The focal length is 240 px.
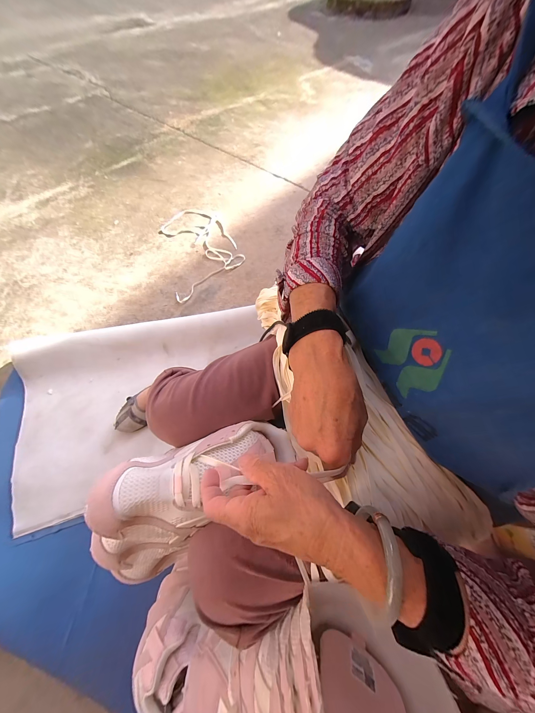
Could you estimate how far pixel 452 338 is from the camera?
0.195m

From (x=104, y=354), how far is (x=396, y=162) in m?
0.868

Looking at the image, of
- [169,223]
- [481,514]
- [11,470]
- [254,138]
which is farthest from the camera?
[254,138]

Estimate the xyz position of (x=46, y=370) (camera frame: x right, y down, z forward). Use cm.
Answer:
(-70.7, 4.4, 75.7)

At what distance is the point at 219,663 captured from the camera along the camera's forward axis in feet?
0.905

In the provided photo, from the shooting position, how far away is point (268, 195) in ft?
4.145

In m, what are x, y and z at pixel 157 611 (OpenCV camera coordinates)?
(-0.163, 0.378, 0.350)

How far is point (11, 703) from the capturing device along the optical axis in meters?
0.476

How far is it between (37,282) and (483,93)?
141.4 cm

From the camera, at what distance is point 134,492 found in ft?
0.765

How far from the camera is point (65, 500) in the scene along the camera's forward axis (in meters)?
0.594

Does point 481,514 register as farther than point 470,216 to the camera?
Yes

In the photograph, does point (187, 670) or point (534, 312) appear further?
point (187, 670)

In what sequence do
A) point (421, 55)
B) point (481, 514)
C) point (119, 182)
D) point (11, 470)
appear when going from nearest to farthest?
point (421, 55) → point (481, 514) → point (11, 470) → point (119, 182)

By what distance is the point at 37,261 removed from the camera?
1.070 m

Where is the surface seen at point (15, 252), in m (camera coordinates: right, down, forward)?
(-1.171, -0.483, 1.099)

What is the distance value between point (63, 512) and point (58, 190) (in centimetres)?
172.8

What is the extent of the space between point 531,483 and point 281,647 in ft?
0.910

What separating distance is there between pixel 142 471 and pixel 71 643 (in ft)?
1.767

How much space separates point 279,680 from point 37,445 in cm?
79.8

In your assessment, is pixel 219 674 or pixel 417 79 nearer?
pixel 417 79

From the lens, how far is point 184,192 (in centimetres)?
130.5

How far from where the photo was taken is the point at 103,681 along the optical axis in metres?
0.421
